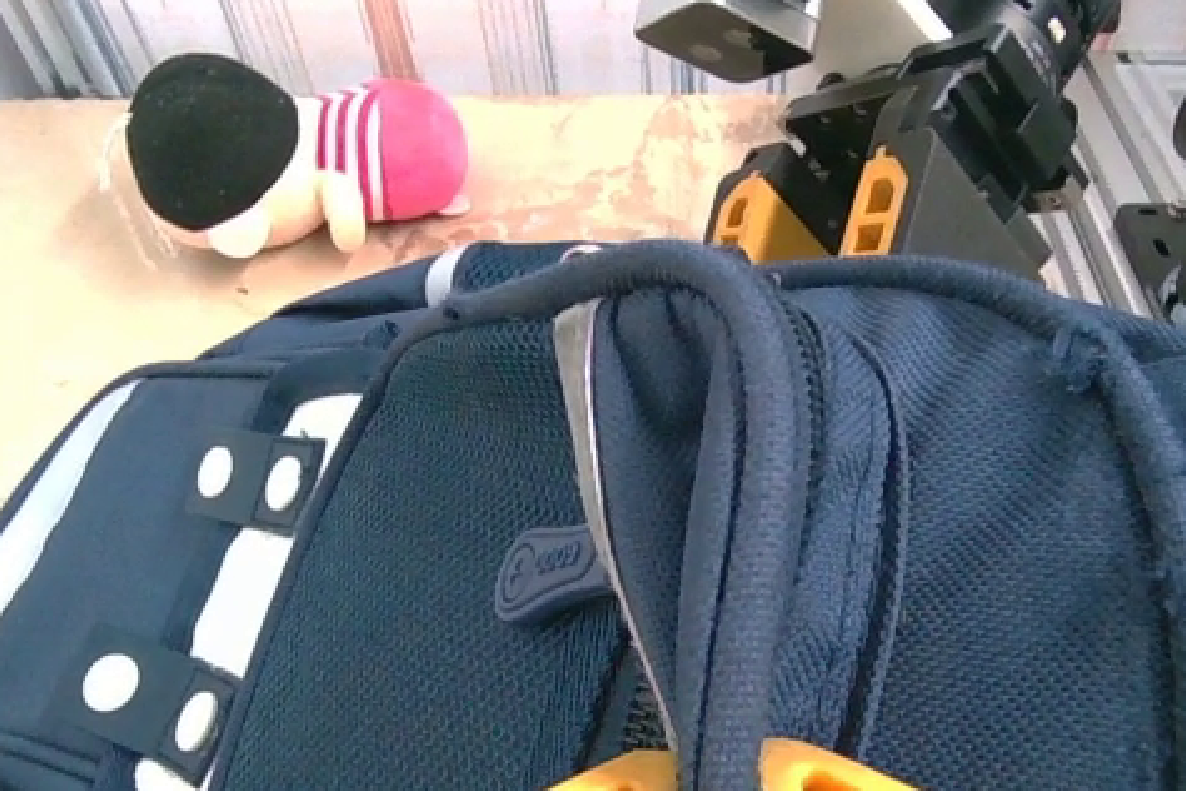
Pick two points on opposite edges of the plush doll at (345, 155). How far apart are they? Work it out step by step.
Physical span ≈ 17.5 cm
Opposite edges: (131, 155), (466, 155)
Span in the image = 466 − 131 = 335 px
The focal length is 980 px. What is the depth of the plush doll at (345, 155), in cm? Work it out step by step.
Depth = focal length × physical span / span in the image = 980 × 17.5 / 335 = 51.2 cm
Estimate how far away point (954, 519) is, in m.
0.116
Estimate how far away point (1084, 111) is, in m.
0.667
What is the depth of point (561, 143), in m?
0.646
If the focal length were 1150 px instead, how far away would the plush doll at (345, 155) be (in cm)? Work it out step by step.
Depth = focal length × physical span / span in the image = 1150 × 17.5 / 335 = 60.1 cm
